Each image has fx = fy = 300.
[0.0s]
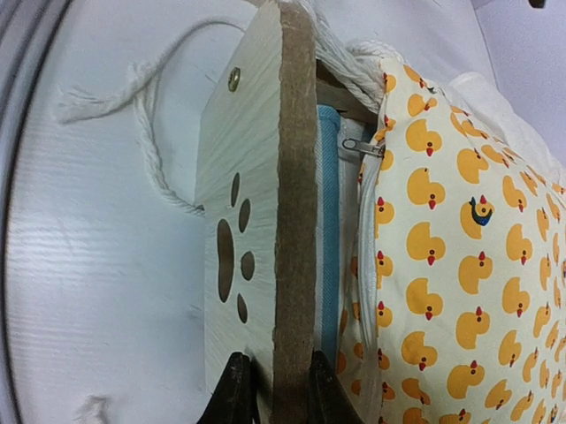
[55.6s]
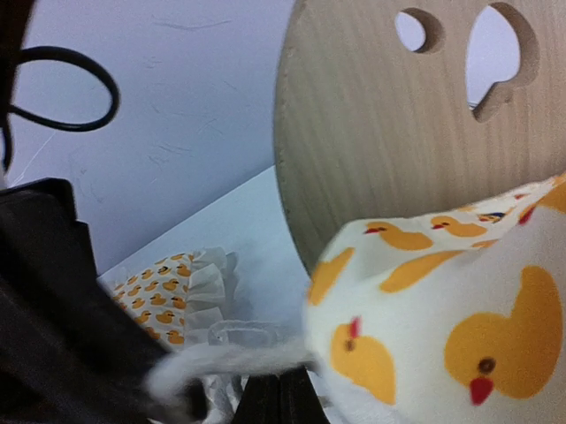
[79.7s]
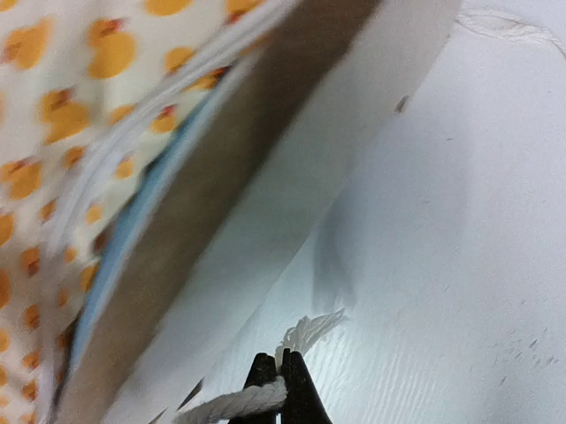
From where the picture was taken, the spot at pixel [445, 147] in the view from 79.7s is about 17.0 cm away.
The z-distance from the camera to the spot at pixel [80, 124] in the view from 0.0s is 18.4 cm.
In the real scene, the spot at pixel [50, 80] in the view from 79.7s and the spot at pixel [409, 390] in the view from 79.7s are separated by 23.7 cm, point to point.
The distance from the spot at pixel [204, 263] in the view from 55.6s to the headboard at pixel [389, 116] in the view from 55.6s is 26.5 cm.
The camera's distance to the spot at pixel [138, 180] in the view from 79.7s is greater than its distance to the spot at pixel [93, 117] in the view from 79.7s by 2.7 cm.
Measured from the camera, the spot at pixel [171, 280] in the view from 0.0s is 20.4 cm away.
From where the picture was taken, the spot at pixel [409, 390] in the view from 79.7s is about 16.6 cm away.
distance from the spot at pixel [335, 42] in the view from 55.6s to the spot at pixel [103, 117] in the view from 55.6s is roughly 44.4 cm
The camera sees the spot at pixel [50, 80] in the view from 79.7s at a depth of 5.5 cm.
